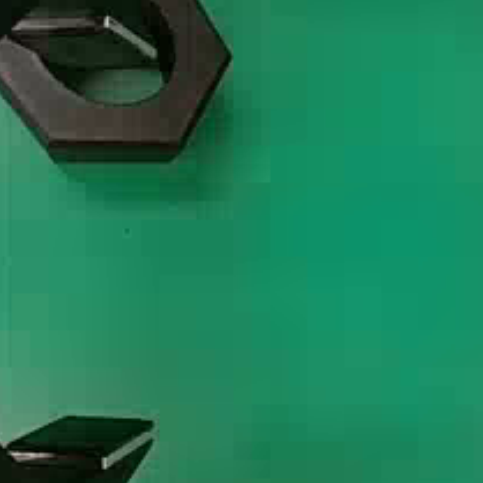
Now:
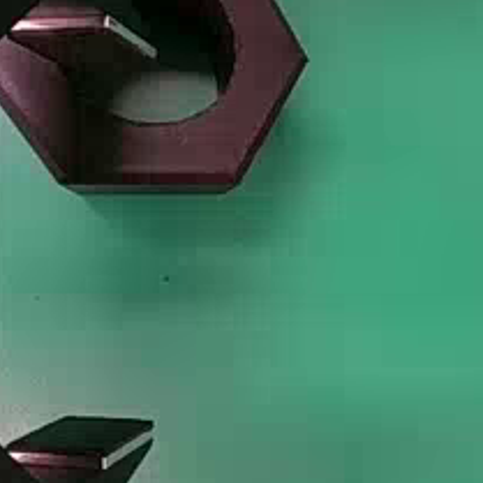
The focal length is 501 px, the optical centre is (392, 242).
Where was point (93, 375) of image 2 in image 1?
[67, 308]
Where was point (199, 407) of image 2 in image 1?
[156, 335]
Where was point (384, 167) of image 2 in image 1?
[304, 143]
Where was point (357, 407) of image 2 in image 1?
[286, 336]
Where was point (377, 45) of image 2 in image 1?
[296, 43]
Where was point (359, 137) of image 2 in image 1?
[282, 118]
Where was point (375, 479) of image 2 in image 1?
[303, 394]
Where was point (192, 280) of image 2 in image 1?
[147, 233]
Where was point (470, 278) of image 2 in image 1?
[378, 233]
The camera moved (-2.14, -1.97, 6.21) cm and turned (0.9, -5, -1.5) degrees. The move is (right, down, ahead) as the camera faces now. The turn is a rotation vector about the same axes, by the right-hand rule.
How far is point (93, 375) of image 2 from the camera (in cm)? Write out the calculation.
Match in image 1: (67, 308)
Lens distortion: small
With the camera's turn undone = (67, 308) rotated by (-0.9, 5, 1.5) degrees = (124, 305)
Parallax in y = 305 - 375 = -70 px
Pixels from centre = 305 - 242 = 63 px
Depth = (focal length * move down - pixels from centre * move ahead) / parallax = (501 * (-1.97) - 63 * 6.21) / (-70) = (-986.97 - 391.23) / (-70) = -1378.2 / (-70) = 19.7 cm
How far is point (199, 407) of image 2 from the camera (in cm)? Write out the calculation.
Match in image 1: (156, 335)
Lens distortion: small
With the camera's turn undone = (156, 335) rotated by (-0.9, 5, 1.5) degrees = (205, 334)
Parallax in y = 334 - 407 = -73 px
Pixels from centre = 334 - 242 = 92 px
Depth = (focal length * move down - pixels from centre * move ahead) / parallax = (501 * (-1.97) - 92 * 6.21) / (-73) = (-986.97 - 571.32) / (-73) = -1558.29 / (-73) = 21.3 cm
